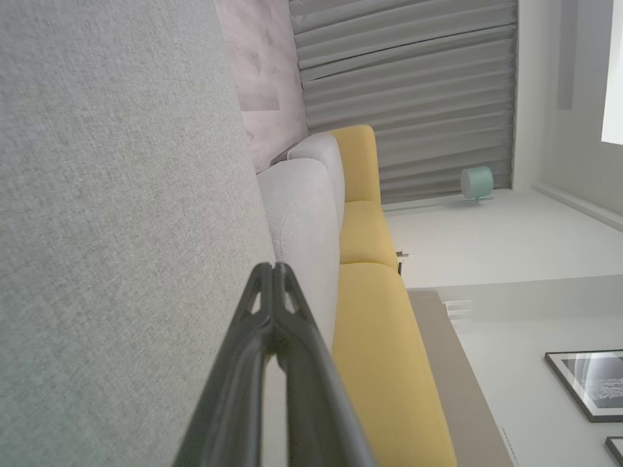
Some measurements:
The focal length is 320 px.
The distance between the lens and the point at (356,181) is 2.85 meters.
The distance between the lens and the point at (304,24) is 3.20 meters.
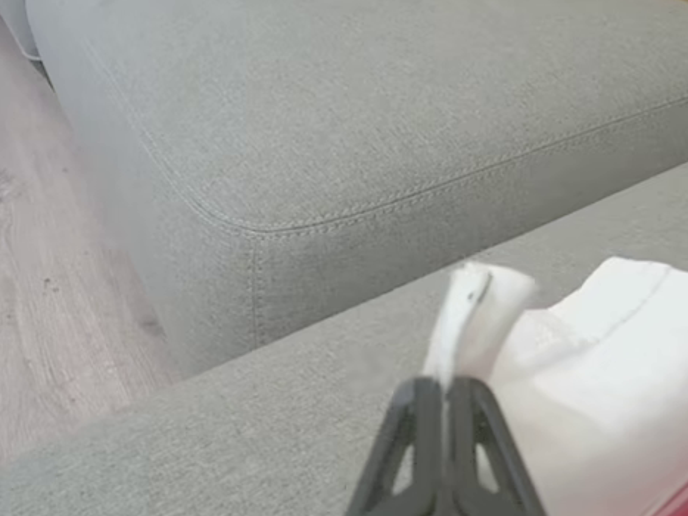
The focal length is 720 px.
The distance between the lens and the point at (451,187) is 0.49 meters.
The distance between the lens and the point at (520,49) is 0.58 meters.
